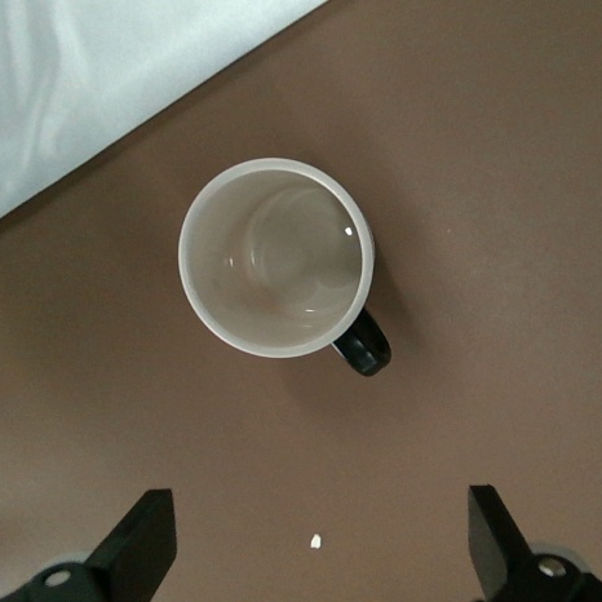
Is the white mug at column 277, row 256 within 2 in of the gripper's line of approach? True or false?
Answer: false
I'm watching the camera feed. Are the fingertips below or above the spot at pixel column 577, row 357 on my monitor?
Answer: below
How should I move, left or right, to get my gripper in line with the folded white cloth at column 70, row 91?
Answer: left
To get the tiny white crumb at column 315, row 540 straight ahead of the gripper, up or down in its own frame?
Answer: down
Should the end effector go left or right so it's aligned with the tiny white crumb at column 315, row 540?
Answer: left
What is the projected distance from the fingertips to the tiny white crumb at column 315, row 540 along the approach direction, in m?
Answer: 0.172 m
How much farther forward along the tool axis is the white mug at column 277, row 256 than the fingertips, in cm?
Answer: 17.2 cm
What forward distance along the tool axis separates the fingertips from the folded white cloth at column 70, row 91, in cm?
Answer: 18.4 cm
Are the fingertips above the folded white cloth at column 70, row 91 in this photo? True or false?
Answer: false
